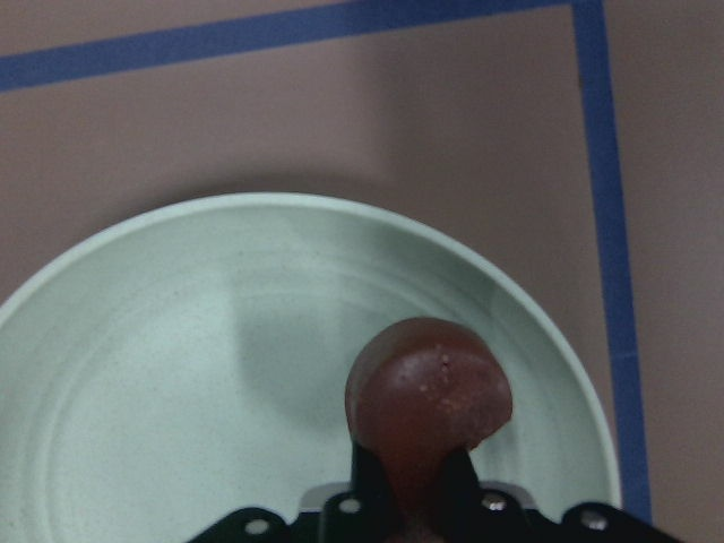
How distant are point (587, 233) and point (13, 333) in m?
0.171

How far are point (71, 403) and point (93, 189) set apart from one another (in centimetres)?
6.6

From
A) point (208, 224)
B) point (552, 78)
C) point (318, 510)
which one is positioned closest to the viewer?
point (318, 510)

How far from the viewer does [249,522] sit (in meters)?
0.104

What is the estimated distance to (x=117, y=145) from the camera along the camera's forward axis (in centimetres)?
15.7

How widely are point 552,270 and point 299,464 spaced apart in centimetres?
10.3

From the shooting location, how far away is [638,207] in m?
0.168

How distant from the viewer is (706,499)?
0.599 feet

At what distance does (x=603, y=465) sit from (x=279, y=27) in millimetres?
161

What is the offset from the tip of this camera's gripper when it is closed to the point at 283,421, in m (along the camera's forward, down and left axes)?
(0.007, -0.010, 0.039)

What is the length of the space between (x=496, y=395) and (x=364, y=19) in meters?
0.116

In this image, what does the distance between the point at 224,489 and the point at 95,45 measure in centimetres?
14.2

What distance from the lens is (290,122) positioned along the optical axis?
0.521ft

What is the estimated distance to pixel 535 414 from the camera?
0.163 meters

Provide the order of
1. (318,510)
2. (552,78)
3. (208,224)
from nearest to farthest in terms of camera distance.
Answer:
(318,510), (208,224), (552,78)

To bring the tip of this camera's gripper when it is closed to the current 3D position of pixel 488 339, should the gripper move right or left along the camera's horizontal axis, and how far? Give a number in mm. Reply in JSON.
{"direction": "right", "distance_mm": 25}

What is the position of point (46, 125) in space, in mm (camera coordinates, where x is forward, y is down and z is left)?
(156, -44, 96)

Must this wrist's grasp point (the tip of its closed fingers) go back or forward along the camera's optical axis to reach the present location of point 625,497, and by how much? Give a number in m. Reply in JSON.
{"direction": "forward", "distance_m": 0.021}

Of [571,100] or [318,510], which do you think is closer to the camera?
[318,510]

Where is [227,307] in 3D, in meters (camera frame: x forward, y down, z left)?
(0.161, 0.011, 0.043)

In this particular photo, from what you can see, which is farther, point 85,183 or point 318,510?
point 85,183

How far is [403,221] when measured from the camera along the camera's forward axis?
138 mm

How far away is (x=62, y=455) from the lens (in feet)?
0.532

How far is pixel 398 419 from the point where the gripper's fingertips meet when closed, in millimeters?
29

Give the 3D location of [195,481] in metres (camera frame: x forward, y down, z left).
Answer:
(0.169, 0.068, 0.055)

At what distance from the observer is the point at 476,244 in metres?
0.166
